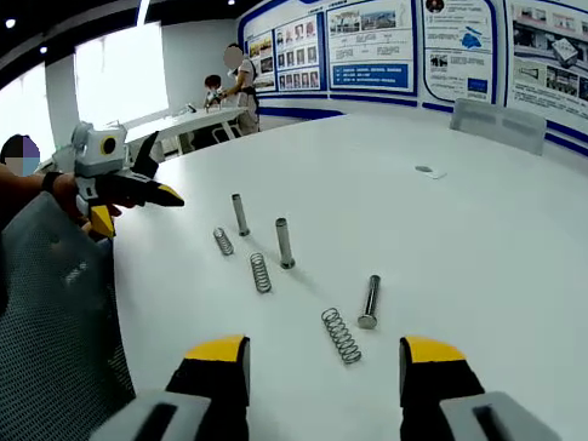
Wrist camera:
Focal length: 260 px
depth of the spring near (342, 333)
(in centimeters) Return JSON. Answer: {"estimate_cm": 20.2}
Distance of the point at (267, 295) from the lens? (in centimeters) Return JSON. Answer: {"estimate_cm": 25.3}
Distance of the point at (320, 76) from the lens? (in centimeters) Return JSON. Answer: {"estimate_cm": 285.1}
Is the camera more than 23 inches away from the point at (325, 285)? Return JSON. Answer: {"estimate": false}
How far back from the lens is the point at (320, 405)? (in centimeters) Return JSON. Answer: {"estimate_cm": 14.9}
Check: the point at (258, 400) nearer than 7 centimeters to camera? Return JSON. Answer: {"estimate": false}
